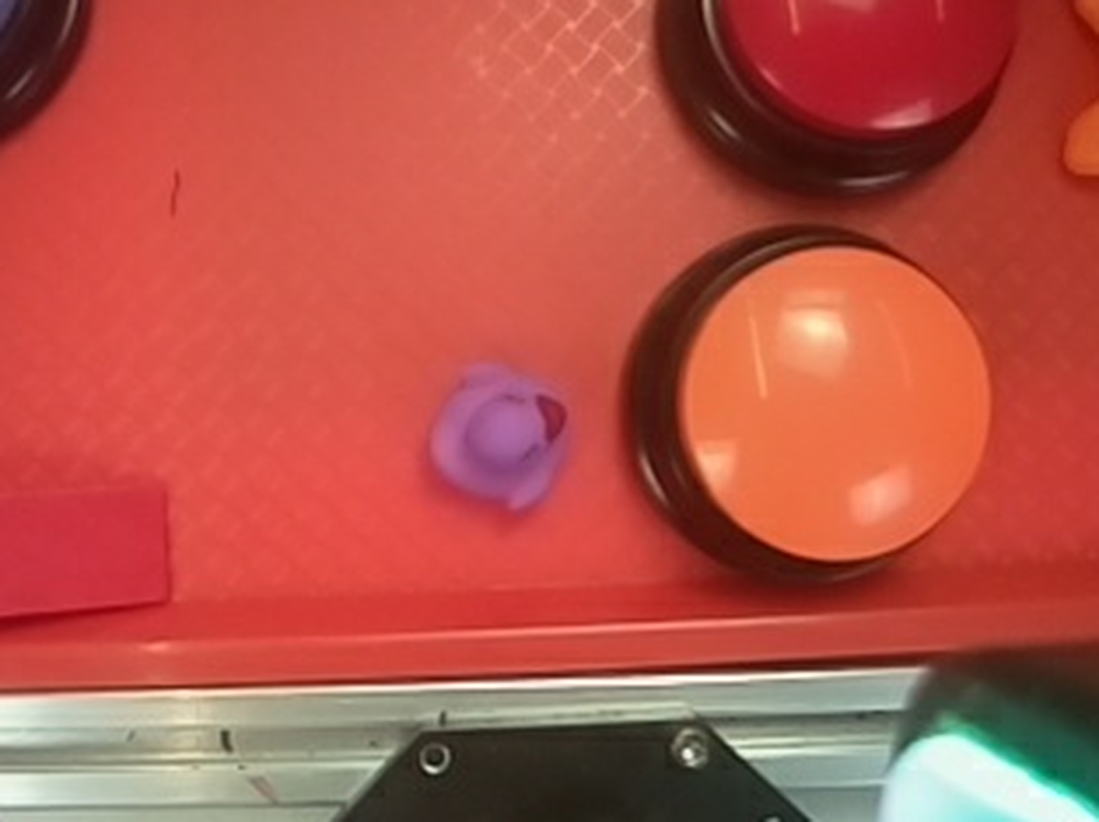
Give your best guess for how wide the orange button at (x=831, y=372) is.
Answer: About 7.1 cm across.
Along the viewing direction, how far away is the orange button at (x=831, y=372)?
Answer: Its depth is about 25.7 cm.
